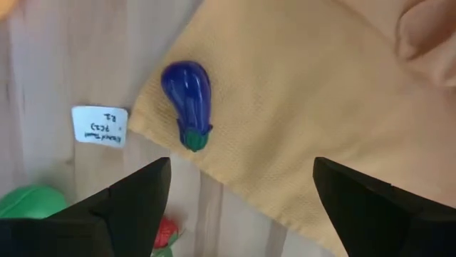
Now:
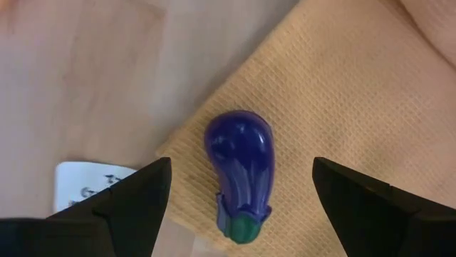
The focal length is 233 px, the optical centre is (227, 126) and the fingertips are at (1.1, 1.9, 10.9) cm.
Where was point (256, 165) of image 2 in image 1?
[197, 97]
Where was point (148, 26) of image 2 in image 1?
[116, 7]
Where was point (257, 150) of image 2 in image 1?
[195, 88]
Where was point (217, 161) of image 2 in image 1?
[172, 96]
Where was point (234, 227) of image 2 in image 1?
[187, 139]
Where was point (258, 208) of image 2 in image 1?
[201, 125]
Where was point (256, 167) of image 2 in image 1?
[197, 98]
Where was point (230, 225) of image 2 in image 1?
[185, 138]
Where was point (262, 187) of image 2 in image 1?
[202, 111]
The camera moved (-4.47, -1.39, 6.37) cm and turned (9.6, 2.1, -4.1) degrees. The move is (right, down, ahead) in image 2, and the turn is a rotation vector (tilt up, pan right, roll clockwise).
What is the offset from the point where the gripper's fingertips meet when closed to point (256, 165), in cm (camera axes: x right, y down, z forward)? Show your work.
In image 1: (197, 97)
Lens distortion: small
Without the rotation = (197, 97) rotated by (-9.6, -2.1, 4.1) degrees = (189, 134)
Shift in x = 189 − 256 = -67 px
Pixels from centre = 189 − 227 = -38 px
Depth = (focal length × move right − pixels from centre × move ahead) ÷ shift = (233 × (-4.47) − (-38) × 6.37) ÷ (-67) = (-1041.51 − (-242.06)) ÷ (-67) = -799.45 ÷ (-67) = 11.9 cm
Right of the camera = (x − centre x) × depth ÷ focal length = (256 − 227) × 11.9 ÷ 233 = 1.5 cm
Down from the camera = (y − centre y) × depth ÷ focal length = (165 − 126) × 11.9 ÷ 233 = 2.0 cm
From the fingertips = (right, down, depth) − fingertips = (1.5, 2.0, 11.9) − (1.1, 1.9, 10.9) = (0.4, 0.1, 1.0) cm
Between the fingers? maybe
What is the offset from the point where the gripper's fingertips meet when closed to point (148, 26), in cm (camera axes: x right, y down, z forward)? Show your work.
In image 1: (116, 7)
Lens distortion: small
Without the rotation = (116, 7) rotated by (-9.6, -2.1, 4.1) degrees = (121, 44)
Shift in x = 121 − 148 = -27 px
Pixels from centre = 121 − 227 = -106 px
Depth = (focal length × move right − pixels from centre × move ahead) ÷ shift = (233 × (-4.47) − (-106) × 6.37) ÷ (-27) = (-1041.51 − (-675.22)) ÷ (-27) = -366.29 ÷ (-27) = 13.6 cm
Right of the camera = (x − centre x) × depth ÷ focal length = (148 − 227) × 13.6 ÷ 233 = -4.6 cm
Down from the camera = (y − centre y) × depth ÷ focal length = (26 − 126) × 13.6 ÷ 233 = -5.8 cm
From the fingertips = (right, down, depth) − fingertips = (-4.6, -5.8, 13.6) − (1.1, 1.9, 10.9) = (-5.7, -7.7, 2.7) cm
Between the fingers? no
